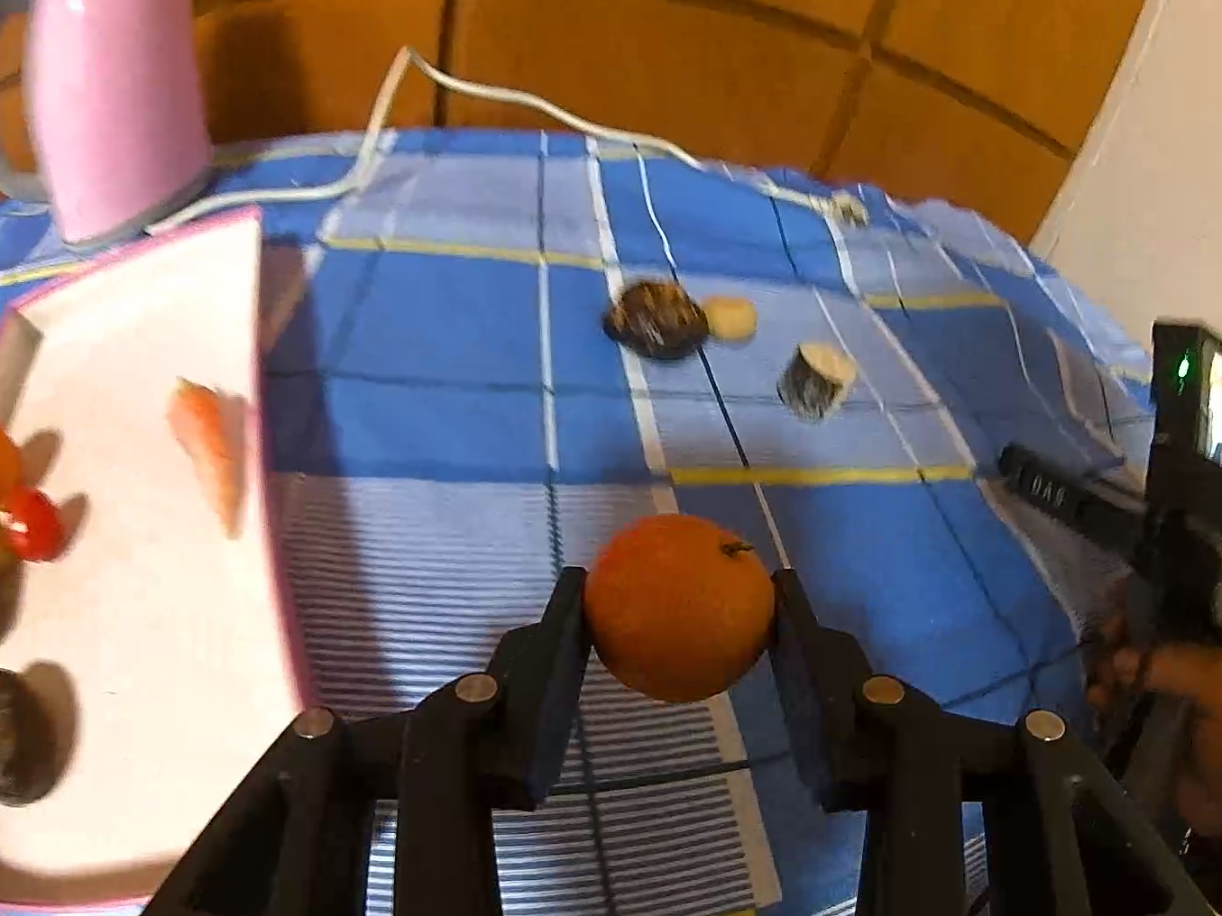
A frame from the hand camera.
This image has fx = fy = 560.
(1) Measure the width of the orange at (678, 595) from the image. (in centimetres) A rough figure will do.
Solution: Roughly 4 centimetres
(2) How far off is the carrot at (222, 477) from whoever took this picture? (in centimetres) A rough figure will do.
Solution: Roughly 14 centimetres
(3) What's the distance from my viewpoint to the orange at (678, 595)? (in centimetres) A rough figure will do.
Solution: Roughly 9 centimetres
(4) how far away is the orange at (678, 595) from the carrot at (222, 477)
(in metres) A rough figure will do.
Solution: Roughly 0.16 metres
